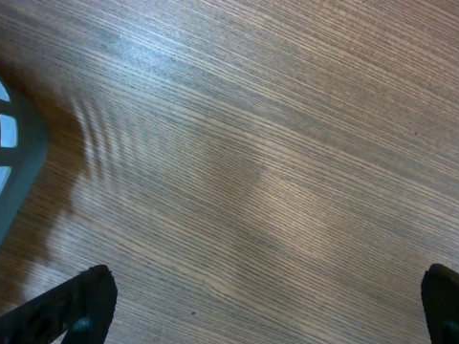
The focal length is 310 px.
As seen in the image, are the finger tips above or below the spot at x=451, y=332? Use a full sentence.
In the image, the finger tips are above the spot at x=451, y=332.

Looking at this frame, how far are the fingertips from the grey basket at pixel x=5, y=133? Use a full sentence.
The grey basket at pixel x=5, y=133 is located 16.5 centimeters from the end effector's fingertips.

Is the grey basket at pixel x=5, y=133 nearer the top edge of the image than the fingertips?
Yes.

